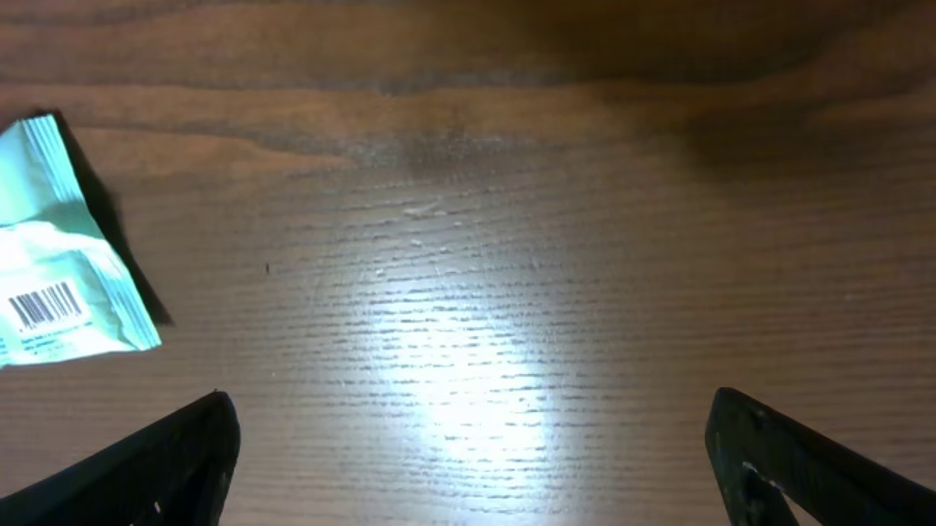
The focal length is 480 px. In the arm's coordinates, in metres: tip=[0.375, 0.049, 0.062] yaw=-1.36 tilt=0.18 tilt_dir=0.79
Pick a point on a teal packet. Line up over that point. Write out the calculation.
Teal packet: pixel (73, 311)
Where the gripper would land: (485, 302)
Error right in the image ≈ -0.146 m
Error up in the image ≈ -0.005 m
Image right, in the arm's axes = (cos(yaw), sin(yaw)) = (cos(-1.36), sin(-1.36)) = (0.209, -0.978)
Image up, in the arm's axes = (-sin(yaw), cos(yaw)) = (0.978, 0.209)
Move = error right × image right + error up × image up = -0.146 × (0.209, -0.978) + (-0.005) × (0.978, 0.209) = (-0.035, 0.142) m
Goal = tip + move = (0.375, 0.049) + (-0.035, 0.142) = (0.340, 0.191) m
Length of the move = √((-0.035)² + 0.142²) = 0.146 m
Lined up already (within 0.02 m)? 0.146 ≥ 0.02, so no
